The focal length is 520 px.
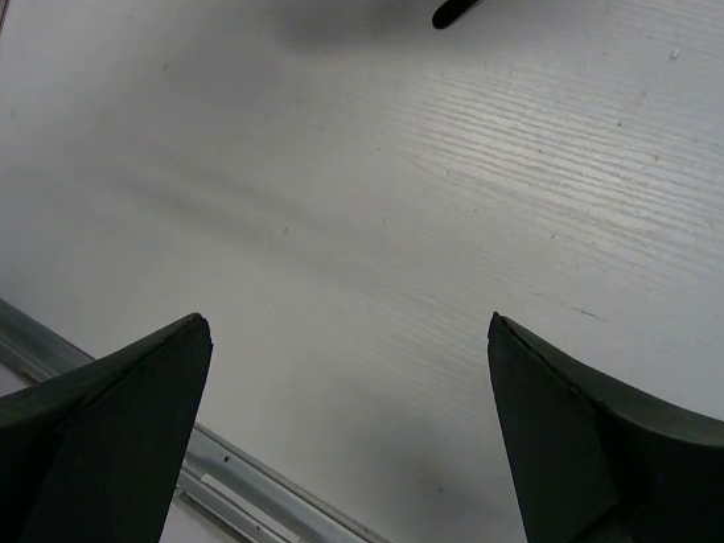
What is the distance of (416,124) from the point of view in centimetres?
28.2

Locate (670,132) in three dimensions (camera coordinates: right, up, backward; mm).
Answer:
(145, 65, -238)

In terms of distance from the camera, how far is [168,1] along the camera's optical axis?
0.344m

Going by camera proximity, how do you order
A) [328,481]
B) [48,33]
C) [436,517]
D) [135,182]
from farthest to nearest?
[48,33] → [135,182] → [328,481] → [436,517]

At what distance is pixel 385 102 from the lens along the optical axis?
28.9 centimetres

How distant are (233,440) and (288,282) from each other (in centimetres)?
10.5

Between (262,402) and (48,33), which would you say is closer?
(262,402)

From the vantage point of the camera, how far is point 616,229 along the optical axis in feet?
0.805

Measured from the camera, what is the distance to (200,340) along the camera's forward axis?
0.141 metres

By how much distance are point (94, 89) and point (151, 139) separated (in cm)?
6.6

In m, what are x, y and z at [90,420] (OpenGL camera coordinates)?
(-0.045, -0.025, -0.086)

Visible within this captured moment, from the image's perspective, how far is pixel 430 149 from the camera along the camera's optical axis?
279mm

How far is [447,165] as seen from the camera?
275mm

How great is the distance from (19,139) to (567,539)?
1.467ft

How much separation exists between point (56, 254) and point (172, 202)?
10.9 centimetres

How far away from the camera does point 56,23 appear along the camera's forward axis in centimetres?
38.1

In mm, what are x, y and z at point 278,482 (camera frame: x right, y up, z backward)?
(-50, -126, -308)

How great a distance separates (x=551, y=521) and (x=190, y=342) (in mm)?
93

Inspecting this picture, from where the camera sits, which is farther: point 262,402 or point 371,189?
point 262,402

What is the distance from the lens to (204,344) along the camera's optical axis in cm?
14.6

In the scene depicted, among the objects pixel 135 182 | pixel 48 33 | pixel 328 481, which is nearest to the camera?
pixel 328 481

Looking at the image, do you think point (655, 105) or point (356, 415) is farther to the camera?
point (356, 415)

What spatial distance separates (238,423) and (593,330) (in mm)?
210
